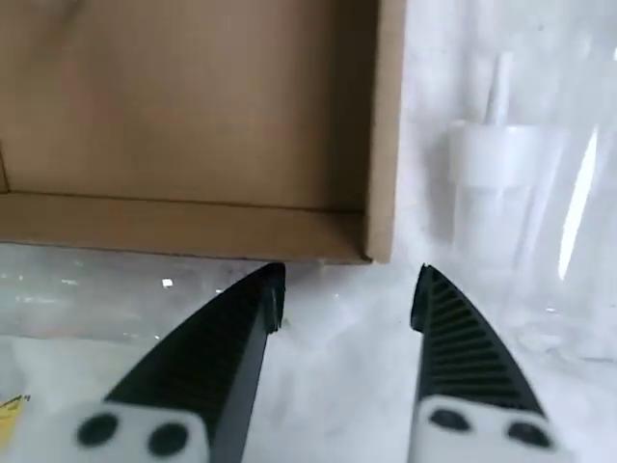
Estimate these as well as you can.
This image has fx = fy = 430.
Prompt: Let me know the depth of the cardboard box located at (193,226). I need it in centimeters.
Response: 15 cm

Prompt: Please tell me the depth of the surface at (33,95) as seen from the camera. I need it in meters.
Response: 0.18 m

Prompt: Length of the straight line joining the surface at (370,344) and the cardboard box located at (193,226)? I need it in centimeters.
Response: 8 cm

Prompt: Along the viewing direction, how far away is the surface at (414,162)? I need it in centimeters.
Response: 16 cm

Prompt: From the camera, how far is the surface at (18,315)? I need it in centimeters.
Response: 20 cm

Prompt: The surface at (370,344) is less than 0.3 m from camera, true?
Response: yes

